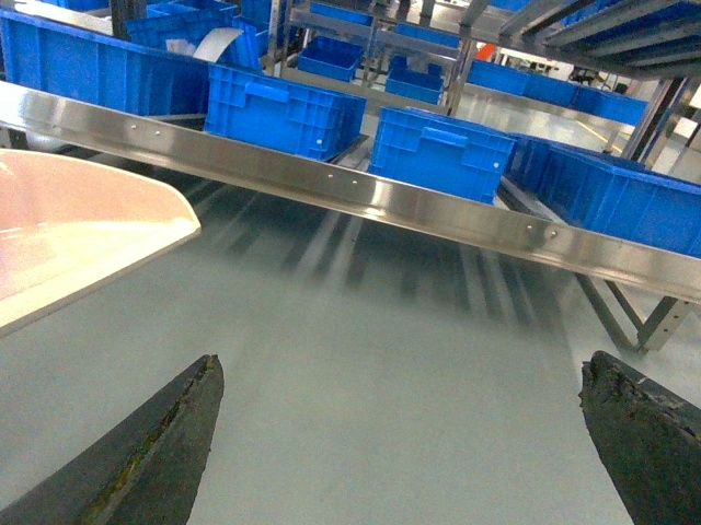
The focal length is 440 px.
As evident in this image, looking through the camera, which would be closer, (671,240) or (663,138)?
(671,240)

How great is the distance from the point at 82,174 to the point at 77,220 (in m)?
0.033

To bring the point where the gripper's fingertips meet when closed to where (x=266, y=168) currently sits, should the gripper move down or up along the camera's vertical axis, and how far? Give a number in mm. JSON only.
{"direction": "up", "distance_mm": 250}

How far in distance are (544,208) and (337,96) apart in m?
0.644

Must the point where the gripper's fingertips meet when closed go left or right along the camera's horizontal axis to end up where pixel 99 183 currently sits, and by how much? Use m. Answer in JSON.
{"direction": "left", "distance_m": 0.193}

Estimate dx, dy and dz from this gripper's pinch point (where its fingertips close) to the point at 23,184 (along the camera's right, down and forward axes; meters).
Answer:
(-0.234, -0.081, 0.193)

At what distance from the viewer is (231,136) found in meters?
1.071

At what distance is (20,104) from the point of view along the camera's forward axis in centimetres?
99.8

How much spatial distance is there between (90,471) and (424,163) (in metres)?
0.999

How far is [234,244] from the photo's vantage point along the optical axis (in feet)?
4.280

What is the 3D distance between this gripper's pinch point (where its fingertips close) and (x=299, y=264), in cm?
119.9

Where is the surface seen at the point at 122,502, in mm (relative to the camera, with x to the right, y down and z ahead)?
(-34, 34, 64)

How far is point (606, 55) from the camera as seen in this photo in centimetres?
157.9

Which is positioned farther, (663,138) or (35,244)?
(663,138)

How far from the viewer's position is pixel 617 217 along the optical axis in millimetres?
980

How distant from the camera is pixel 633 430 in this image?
0.265ft

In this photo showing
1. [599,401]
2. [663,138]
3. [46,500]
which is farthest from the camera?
[663,138]

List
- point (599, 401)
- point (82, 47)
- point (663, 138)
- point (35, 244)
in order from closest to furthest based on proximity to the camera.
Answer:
point (599, 401) < point (35, 244) < point (82, 47) < point (663, 138)

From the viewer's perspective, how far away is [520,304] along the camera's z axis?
1342 mm

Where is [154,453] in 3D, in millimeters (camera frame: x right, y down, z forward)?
(-33, 30, 71)

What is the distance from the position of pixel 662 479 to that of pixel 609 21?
4.546ft

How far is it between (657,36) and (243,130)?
110.6 cm

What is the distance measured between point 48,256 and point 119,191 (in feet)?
0.211

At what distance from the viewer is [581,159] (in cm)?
110.2

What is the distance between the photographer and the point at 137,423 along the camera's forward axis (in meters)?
0.075

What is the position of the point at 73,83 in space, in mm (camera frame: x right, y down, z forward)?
(-634, -418, 977)

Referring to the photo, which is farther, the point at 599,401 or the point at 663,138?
the point at 663,138
